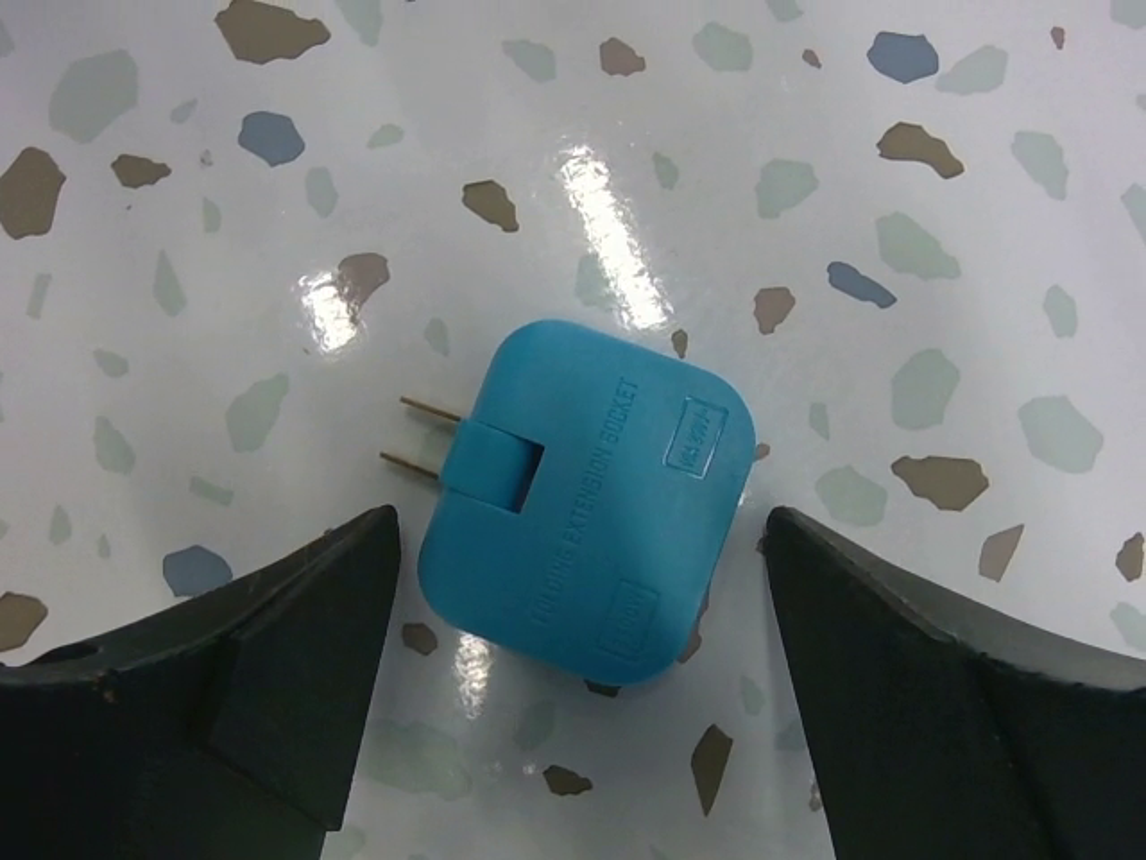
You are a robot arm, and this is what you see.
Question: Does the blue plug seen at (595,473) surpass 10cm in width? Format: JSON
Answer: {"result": false}

